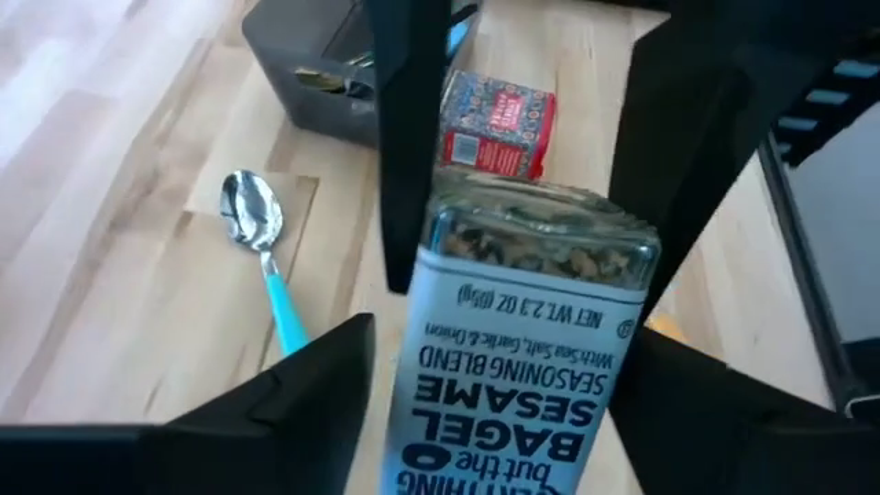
How far away is the seasoning jar at x=516, y=351 from the hand's fingertips?
about 3.3 cm
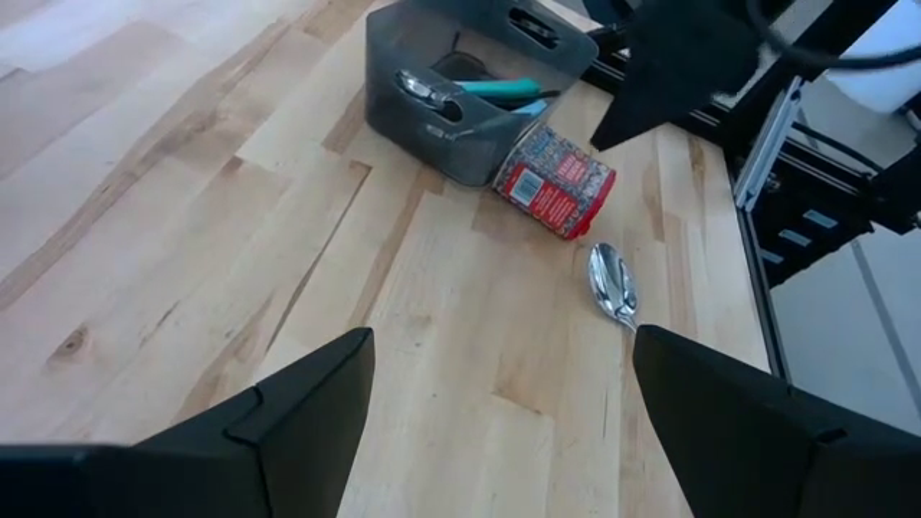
How far away is the spoon at x=613, y=285 from the hand's fingertips?
about 27.2 cm
